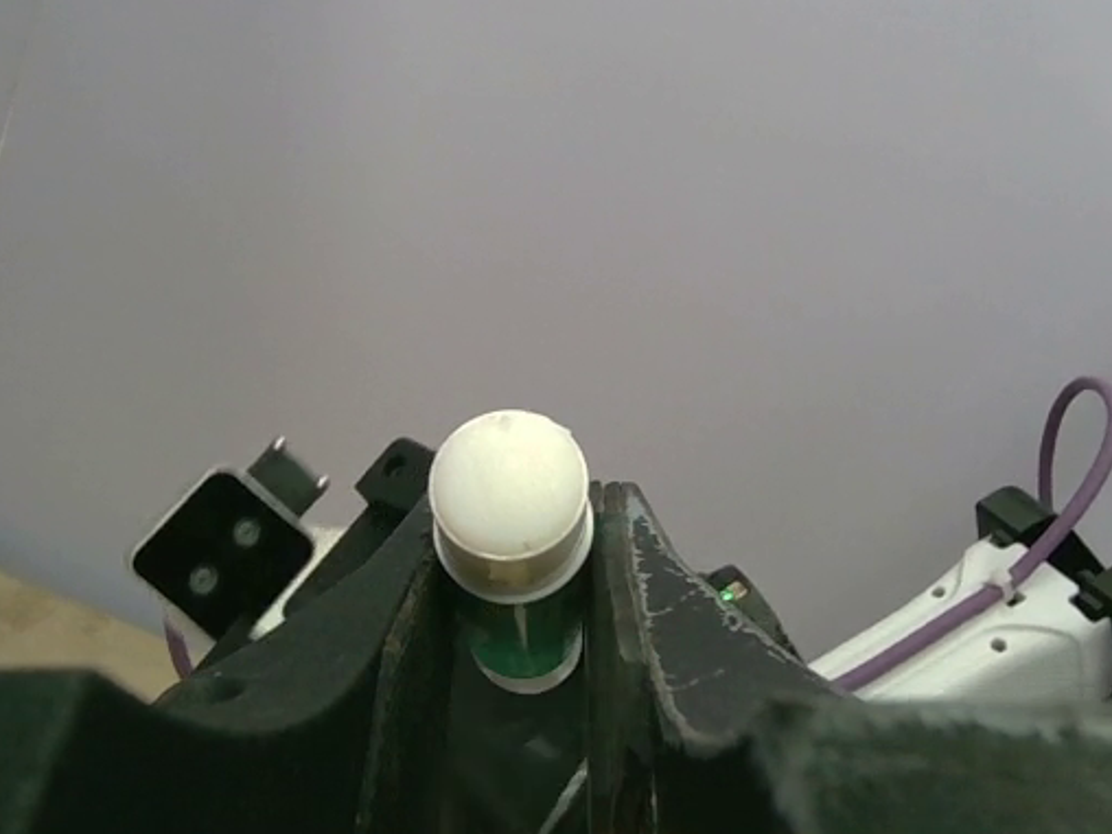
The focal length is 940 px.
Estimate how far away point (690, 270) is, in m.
0.70
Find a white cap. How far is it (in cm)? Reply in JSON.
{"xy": [508, 480], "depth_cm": 10.5}
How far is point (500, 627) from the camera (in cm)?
11.6
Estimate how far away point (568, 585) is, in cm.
11.4
